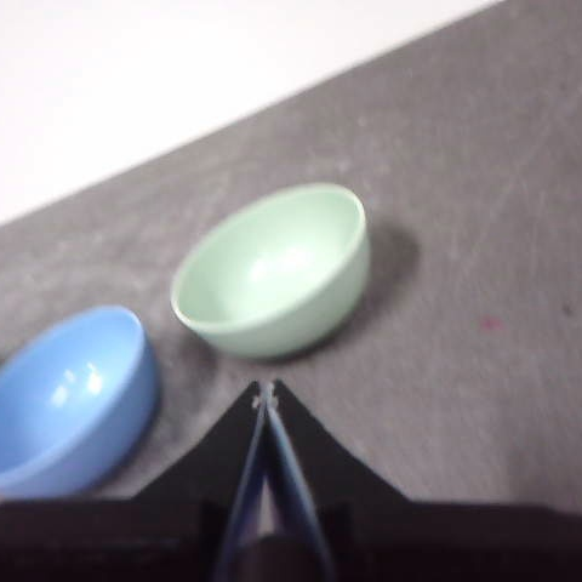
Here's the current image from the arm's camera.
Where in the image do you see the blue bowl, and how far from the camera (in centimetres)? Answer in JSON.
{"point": [60, 398], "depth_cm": 40.2}
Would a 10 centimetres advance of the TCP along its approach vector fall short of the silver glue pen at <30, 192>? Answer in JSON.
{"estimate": null}
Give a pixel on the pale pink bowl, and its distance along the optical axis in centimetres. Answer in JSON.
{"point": null, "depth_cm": null}
